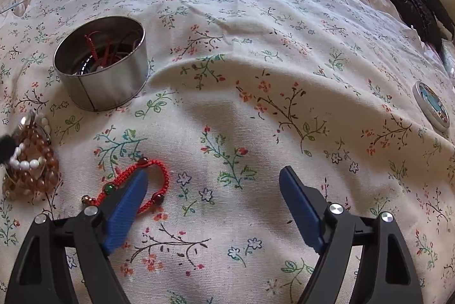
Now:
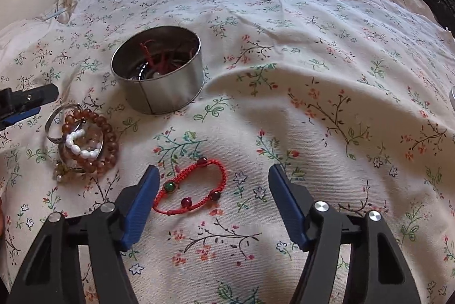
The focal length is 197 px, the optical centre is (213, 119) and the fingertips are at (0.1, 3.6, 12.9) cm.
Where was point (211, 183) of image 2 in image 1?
[153, 185]
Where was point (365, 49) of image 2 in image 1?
[323, 41]
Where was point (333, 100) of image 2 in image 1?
[285, 93]
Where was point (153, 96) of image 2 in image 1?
[93, 92]
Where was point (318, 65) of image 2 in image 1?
[271, 56]
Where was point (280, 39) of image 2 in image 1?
[231, 29]
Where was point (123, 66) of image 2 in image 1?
[67, 60]
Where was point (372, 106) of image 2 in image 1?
[329, 99]
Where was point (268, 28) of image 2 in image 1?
[220, 18]
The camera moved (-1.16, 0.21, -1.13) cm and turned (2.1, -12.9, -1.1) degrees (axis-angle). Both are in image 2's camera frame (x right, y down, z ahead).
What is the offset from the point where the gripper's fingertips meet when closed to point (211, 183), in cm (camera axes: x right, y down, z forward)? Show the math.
Match in image 1: (153, 185)
Lens distortion: too large to triangulate
Estimated depth ≈ 13.8 cm
Right of the camera = (x - centre x) · depth / focal length = (211 - 213) · 13.8 / 197 = -0.1 cm
Down from the camera = (y - centre y) · depth / focal length = (183 - 119) · 13.8 / 197 = 4.5 cm
Offset = (right, down, depth) - fingertips = (-0.1, 4.5, 13.8) - (0.1, 3.6, 12.9) = (-0.2, 0.9, 0.9) cm
Between the fingers? maybe
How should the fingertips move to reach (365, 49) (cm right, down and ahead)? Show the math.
Match in image 1: (323, 41)
Lens distortion: too large to triangulate
Estimated depth ≈ 18.7 cm
Right of the camera ≈ 19.9 cm
Down from the camera ≈ -9.2 cm
Offset = (right, down, depth) - fingertips = (19.9, -9.2, 18.7) - (0.1, 3.6, 12.9) = (19.8, -12.8, 5.8) cm
Between the fingers? no
